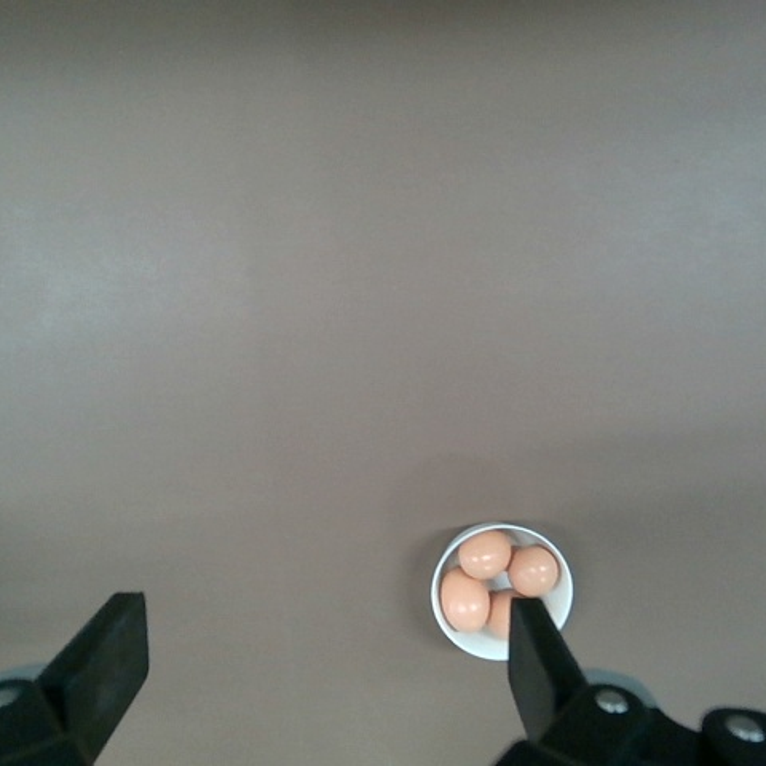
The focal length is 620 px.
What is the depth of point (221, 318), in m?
0.546
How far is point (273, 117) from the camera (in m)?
0.531
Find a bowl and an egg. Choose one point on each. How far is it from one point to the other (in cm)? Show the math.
Bowl: pixel (482, 645), depth ≈ 52.1 cm
Egg: pixel (463, 594), depth ≈ 51.6 cm
Difference in the image plane ≈ 4.9 cm
Depth difference = 52.1 − 51.6 = 0.5 cm
Straight-line distance = √(difference in the image plane² + depth difference²) = √(4.9² + 0.5²) = 4.9 cm
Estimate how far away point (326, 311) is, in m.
0.544
